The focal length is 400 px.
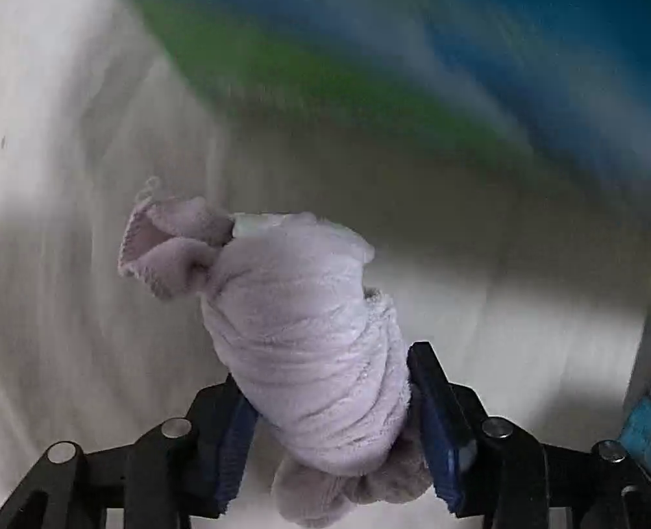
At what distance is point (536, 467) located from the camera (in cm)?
6.3

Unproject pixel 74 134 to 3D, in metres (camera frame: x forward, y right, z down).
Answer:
(0.139, -0.108, -0.054)

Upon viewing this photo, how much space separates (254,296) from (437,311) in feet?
0.341

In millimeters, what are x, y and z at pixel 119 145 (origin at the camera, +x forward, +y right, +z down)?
(142, -85, -48)

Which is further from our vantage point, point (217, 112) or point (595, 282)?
point (595, 282)

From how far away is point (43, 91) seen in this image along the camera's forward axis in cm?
13.5

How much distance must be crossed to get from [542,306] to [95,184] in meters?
0.210

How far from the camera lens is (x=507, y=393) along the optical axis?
174mm

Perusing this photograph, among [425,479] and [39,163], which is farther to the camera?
[39,163]

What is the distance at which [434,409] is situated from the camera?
0.087 meters

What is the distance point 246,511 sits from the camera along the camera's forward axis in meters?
0.162

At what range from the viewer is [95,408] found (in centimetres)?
14.9

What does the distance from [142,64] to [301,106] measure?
0.237 ft

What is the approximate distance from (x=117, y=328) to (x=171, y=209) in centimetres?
8.7

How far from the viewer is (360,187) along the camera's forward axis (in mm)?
156

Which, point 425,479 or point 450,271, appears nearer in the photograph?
point 425,479

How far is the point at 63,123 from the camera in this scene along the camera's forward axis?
13.8 centimetres

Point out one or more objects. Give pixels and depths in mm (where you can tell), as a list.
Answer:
- cardboard box [395, 0]
- rolled lilac cloth [304, 325]: 84 mm
